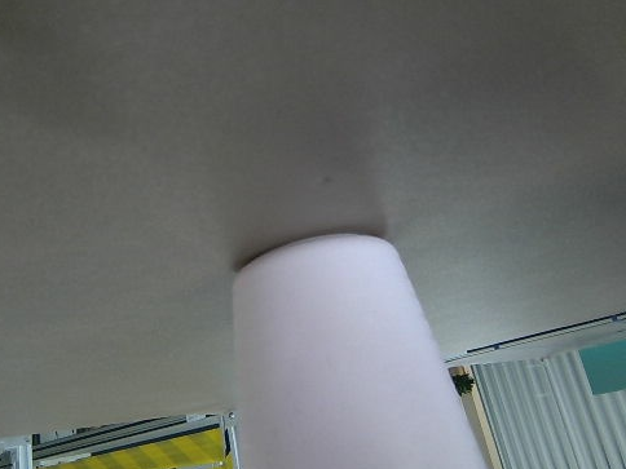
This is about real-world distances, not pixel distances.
How far from pixel <461, 300> is pixel <76, 13>?
approximately 33.3cm
checking depth order, pixel <76, 13> or pixel <353, 402> nearer the camera?
pixel <76, 13>
If I drew a straight line from pixel <250, 35> to pixel <353, 402>, how long would it be?
approximately 10.5cm
How far apart are pixel <333, 35> and pixel <79, 110> in real space, point to point?
approximately 4.2cm
What distance is pixel <461, 300> from the camera at?
approximately 37.7cm
I'd like the distance from the camera to pixel <79, 110>.
approximately 9.4cm
